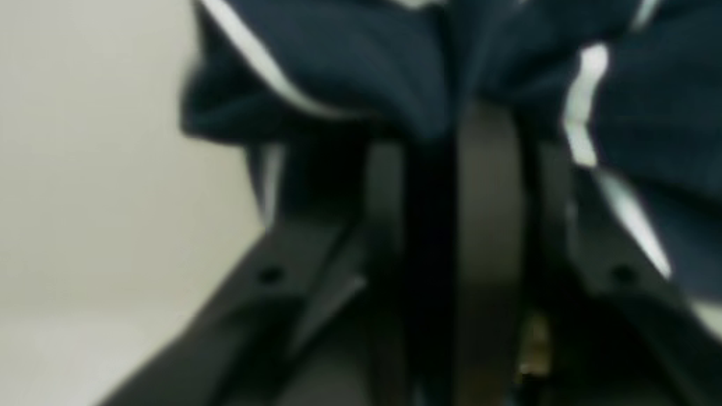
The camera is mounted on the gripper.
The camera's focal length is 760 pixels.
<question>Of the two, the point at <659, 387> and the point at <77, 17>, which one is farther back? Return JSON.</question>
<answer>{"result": "point at <77, 17>"}</answer>
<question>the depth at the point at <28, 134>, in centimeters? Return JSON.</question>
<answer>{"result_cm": 19.3}</answer>
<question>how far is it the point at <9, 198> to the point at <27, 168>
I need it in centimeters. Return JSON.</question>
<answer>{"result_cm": 0.9}</answer>
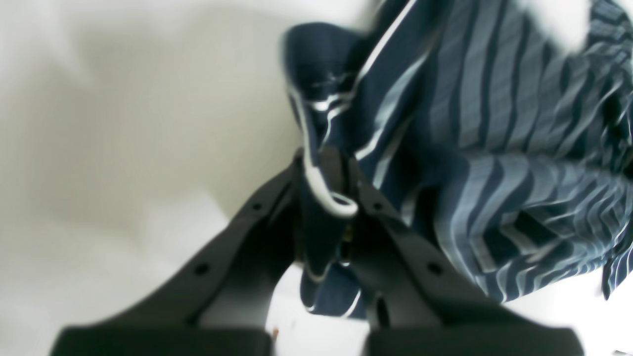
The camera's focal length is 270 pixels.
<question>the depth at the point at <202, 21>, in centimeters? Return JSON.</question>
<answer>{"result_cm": 12.7}</answer>
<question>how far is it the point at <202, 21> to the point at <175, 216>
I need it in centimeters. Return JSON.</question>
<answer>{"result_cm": 9.4}</answer>
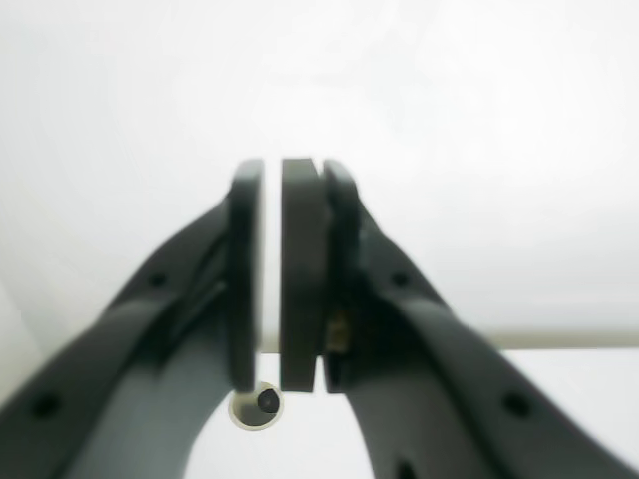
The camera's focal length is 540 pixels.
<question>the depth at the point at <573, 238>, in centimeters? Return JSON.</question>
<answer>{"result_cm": 61.3}</answer>
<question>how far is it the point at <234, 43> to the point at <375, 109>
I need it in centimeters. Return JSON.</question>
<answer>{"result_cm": 14.6}</answer>
